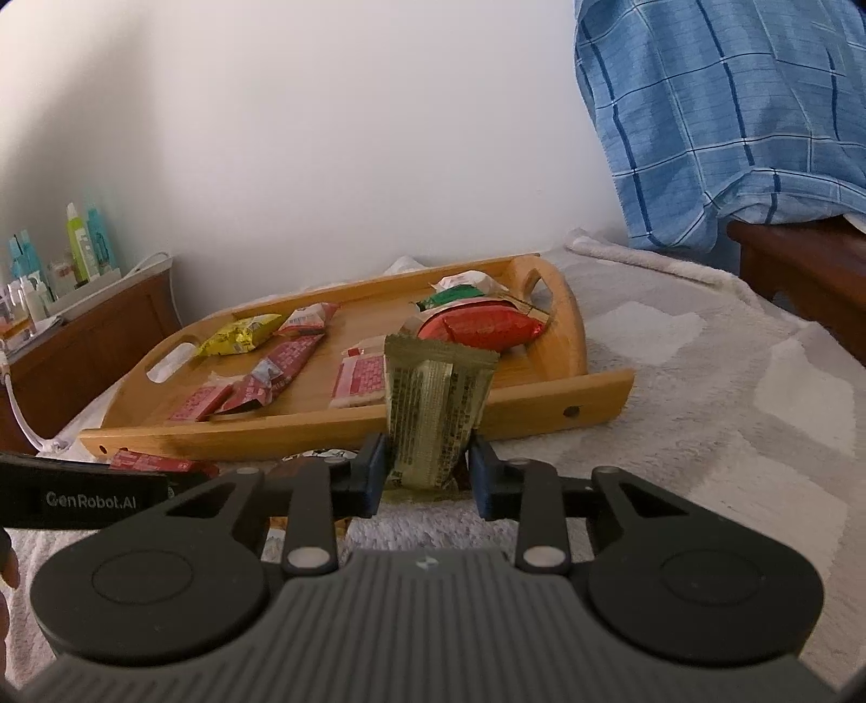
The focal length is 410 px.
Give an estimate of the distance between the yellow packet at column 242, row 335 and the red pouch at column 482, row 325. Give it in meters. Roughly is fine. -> about 0.22 meters
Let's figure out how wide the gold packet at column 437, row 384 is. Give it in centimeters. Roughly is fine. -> about 3 centimeters
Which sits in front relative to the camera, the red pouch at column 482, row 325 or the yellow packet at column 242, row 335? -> the red pouch
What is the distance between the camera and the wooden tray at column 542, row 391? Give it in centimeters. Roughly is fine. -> about 17 centimeters
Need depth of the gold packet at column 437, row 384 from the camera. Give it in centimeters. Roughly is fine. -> about 12 centimeters
